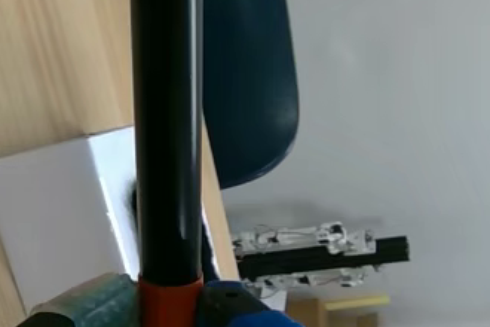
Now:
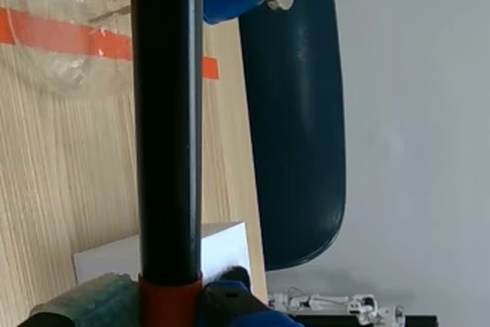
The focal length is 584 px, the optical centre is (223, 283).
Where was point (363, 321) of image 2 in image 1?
[333, 250]
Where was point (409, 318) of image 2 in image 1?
[379, 242]
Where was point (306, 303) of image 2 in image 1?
[274, 239]
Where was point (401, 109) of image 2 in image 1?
[351, 17]
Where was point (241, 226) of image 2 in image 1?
hidden
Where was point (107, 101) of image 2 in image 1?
out of view
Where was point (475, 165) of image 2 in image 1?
[433, 71]
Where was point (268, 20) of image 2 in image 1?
out of view
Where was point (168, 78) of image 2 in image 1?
moved
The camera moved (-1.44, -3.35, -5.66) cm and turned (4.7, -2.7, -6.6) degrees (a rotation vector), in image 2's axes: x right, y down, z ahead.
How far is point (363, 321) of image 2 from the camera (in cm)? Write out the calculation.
Match in image 1: (333, 250)
Lens distortion: small
Corrected for the turn = (333, 250) rotated by (-4.7, 2.7, 6.6) degrees = (362, 312)
Parallax in y = 312 - 321 = -9 px, too small to triangulate
Depth by eye ≈ 203.6 cm
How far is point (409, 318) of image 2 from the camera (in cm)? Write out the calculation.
Match in image 1: (379, 242)
Lens distortion: small
Corrected for the turn = (379, 242) rotated by (-4.7, 2.7, 6.6) degrees = (410, 310)
Parallax in y = 310 - 318 = -8 px, too small to triangulate
Depth by eye ≈ 193.5 cm
